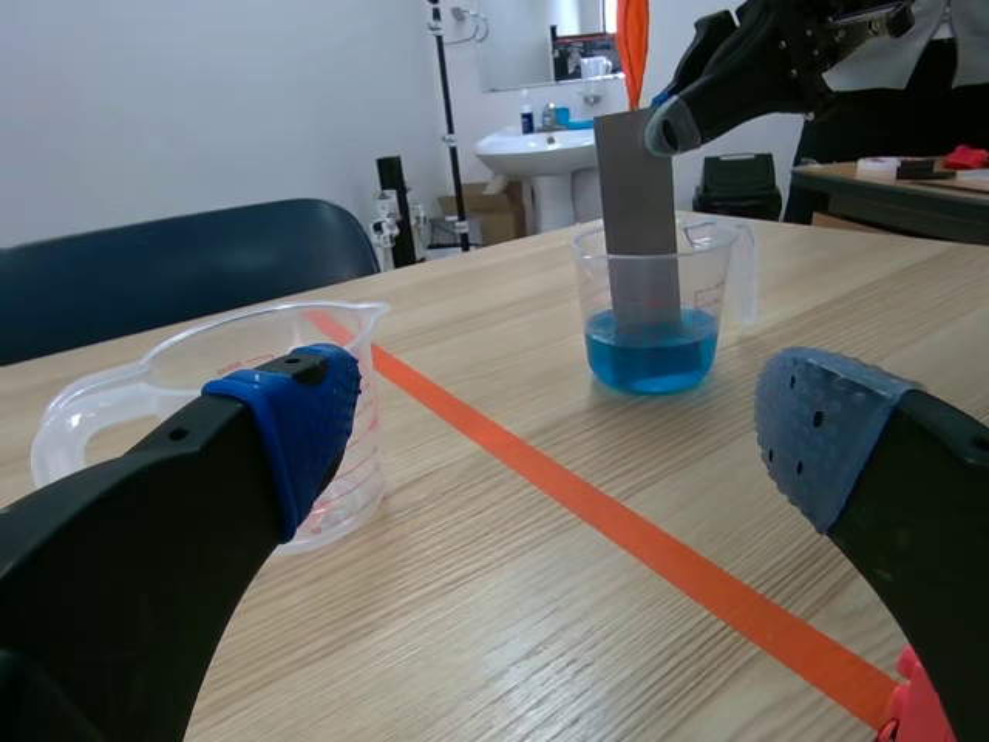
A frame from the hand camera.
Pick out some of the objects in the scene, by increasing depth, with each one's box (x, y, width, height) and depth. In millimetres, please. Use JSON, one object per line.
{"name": "orange tape strip", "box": [374, 346, 522, 384], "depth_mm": 178}
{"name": "clear plastic measuring cup", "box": [31, 301, 357, 251], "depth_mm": 251}
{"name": "clear plastic measuring cup", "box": [575, 220, 182, 174], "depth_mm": 329}
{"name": "dark blue chair", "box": [0, 199, 379, 166], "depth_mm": 639}
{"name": "cardboard box", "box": [811, 212, 79, 21], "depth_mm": 1051}
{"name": "black tripod stand", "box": [428, 0, 42, 252], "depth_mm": 1912}
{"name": "white pedestal sink", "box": [474, 128, 122, 105], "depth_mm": 2479}
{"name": "soap bottle", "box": [521, 88, 14, 46], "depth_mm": 2678}
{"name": "wall mirror", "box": [476, 0, 145, 91], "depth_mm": 2679}
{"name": "cardboard box", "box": [439, 181, 88, 65], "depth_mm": 2751}

